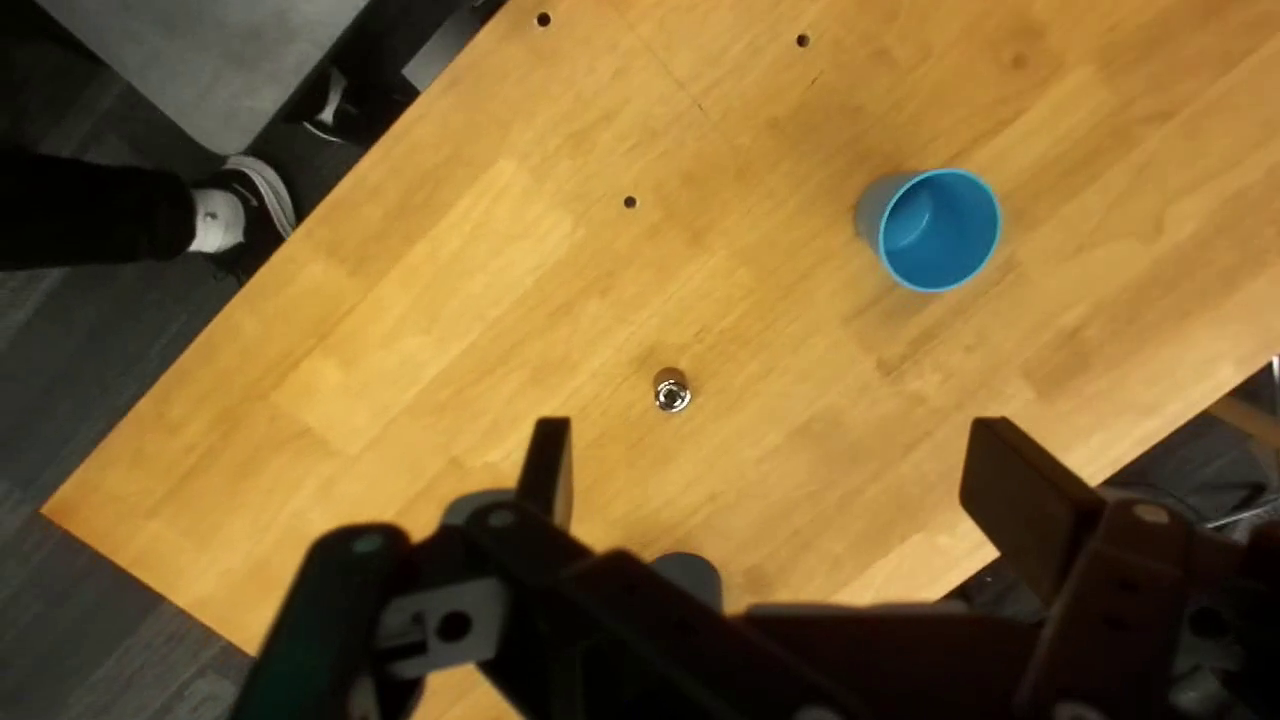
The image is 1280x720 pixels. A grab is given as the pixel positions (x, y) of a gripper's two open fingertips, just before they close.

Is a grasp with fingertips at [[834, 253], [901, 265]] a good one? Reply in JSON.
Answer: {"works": false, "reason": "blocked"}

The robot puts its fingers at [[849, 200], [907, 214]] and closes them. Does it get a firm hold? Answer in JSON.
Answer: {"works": true}

